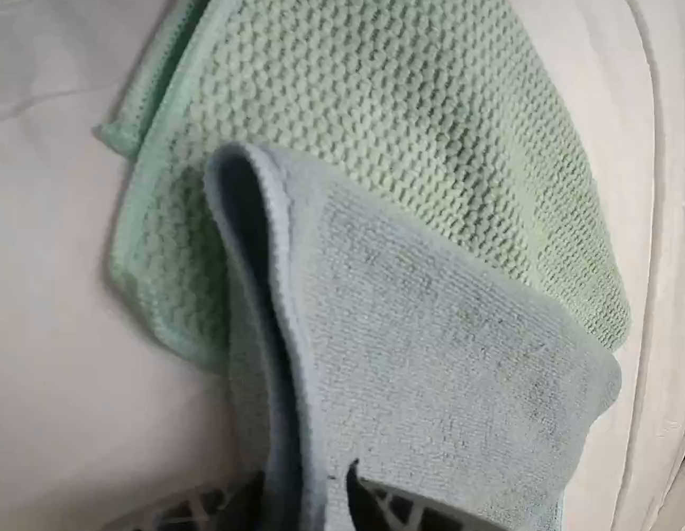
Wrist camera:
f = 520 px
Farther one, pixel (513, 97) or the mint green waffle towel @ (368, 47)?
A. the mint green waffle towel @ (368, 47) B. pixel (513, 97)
B
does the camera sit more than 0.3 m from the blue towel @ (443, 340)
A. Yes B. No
B
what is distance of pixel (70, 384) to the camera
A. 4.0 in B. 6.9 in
A
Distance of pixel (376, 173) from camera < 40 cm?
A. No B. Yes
B
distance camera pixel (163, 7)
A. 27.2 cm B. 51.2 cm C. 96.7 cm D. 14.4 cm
D
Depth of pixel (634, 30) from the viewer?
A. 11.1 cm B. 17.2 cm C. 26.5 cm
C
